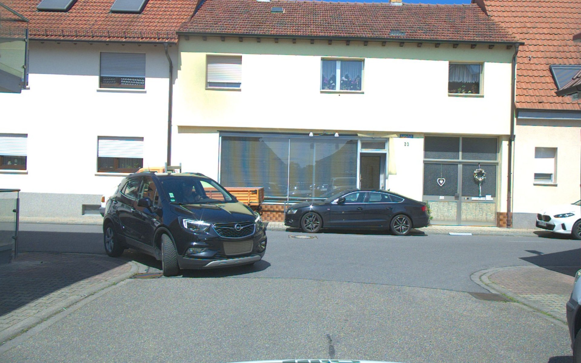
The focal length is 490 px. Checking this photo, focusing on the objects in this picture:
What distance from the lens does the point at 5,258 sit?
8.15m

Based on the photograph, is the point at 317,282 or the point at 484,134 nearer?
the point at 317,282

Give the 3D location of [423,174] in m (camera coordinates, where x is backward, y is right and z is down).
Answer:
(-18.21, 4.78, -0.14)

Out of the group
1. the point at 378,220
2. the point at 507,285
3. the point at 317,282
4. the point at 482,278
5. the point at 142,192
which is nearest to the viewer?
the point at 317,282

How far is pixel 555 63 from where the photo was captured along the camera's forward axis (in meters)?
19.2

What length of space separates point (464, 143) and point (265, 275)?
42.3 ft

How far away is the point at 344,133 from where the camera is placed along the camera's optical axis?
59.4ft

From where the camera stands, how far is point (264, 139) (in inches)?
722

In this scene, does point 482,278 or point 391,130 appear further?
point 391,130

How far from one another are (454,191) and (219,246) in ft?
42.4

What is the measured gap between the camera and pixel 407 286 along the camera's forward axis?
296 inches

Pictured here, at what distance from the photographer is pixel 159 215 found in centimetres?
827

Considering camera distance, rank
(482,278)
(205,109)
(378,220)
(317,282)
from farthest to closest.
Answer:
(205,109)
(378,220)
(482,278)
(317,282)

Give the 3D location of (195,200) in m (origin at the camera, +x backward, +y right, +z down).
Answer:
(-9.57, -1.95, 0.41)

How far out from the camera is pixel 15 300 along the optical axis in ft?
19.9

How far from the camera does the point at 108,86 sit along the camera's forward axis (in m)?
18.3

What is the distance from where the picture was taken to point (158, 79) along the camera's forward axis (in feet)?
59.8

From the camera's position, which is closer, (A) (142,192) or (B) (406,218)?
(A) (142,192)

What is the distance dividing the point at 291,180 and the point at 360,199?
5.97m

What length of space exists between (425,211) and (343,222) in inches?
102

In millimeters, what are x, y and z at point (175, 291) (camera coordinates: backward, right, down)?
(-6678, -1631, 1477)

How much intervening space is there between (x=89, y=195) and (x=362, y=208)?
33.4ft

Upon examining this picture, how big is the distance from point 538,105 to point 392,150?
18.0 feet
